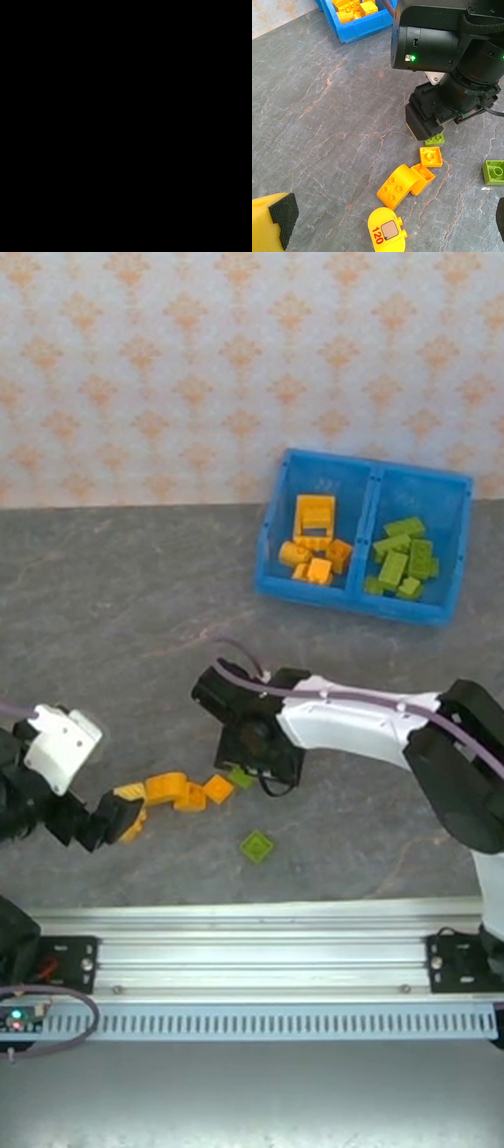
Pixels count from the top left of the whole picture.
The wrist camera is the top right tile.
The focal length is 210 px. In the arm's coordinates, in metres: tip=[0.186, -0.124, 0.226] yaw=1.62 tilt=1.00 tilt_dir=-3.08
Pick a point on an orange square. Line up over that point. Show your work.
Orange square: at (431, 156)
Where the gripper would land: (401, 234)
Error right in the image: about 0.048 m
Error up in the image: about 0.112 m
Image right, in the arm's axes = (cos(yaw), sin(yaw)) = (cos(1.62), sin(1.62)) = (-0.049, 0.999)
Image up, in the arm's axes = (-sin(yaw), cos(yaw)) = (-0.999, -0.049)
Move = error right * image right + error up * image up = 0.048 * (-0.049, 0.999) + 0.112 * (-0.999, -0.049) = (-0.114, 0.042) m
New position = tip + move = (0.186, -0.124) + (-0.114, 0.042) = (0.072, -0.082) m
Length of the move = sqrt((-0.114)^2 + 0.042^2) = 0.121 m
Lined up already (within 0.02 m)? 0.121 >= 0.02, so no
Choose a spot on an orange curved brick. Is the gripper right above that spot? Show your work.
Orange curved brick: at (398, 186)
Where the gripper would land: (401, 234)
Error right in the image: about -0.004 m
Error up in the image: about 0.057 m
Image right, in the arm's axes = (cos(yaw), sin(yaw)) = (cos(1.62), sin(1.62)) = (-0.049, 0.999)
Image up, in the arm's axes = (-sin(yaw), cos(yaw)) = (-0.999, -0.049)
Move = error right * image right + error up * image up = -0.004 * (-0.049, 0.999) + 0.057 * (-0.999, -0.049) = (-0.057, -0.007) m
New position = tip + move = (0.186, -0.124) + (-0.057, -0.007) = (0.129, -0.131) m
Length of the move = sqrt((-0.057)^2 + (-0.007)^2) = 0.057 m
Lined up (within 0.02 m)? 0.057 >= 0.02, so no
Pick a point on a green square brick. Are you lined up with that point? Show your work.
Green square brick: at (497, 171)
Where the gripper would land: (401, 234)
Error right in the image: about 0.144 m
Error up in the image: about 0.084 m
Image right, in the arm's axes = (cos(yaw), sin(yaw)) = (cos(1.62), sin(1.62)) = (-0.049, 0.999)
Image up, in the arm's axes = (-sin(yaw), cos(yaw)) = (-0.999, -0.049)
Move = error right * image right + error up * image up = 0.144 * (-0.049, 0.999) + 0.084 * (-0.999, -0.049) = (-0.091, 0.140) m
New position = tip + move = (0.186, -0.124) + (-0.091, 0.140) = (0.095, 0.016) m
Length of the move = sqrt((-0.091)^2 + 0.140^2) = 0.167 m
Lined up (within 0.02 m)? 0.167 >= 0.02, so no
